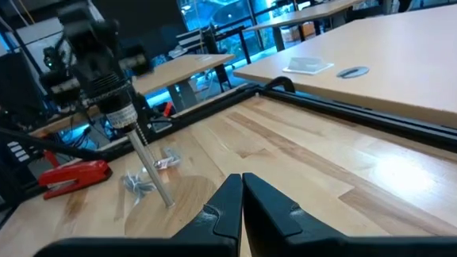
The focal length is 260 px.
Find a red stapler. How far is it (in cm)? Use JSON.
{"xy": [86, 174], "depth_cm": 60.2}
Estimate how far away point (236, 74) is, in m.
1.19
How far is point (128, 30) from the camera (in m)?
4.04
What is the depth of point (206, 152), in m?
0.56
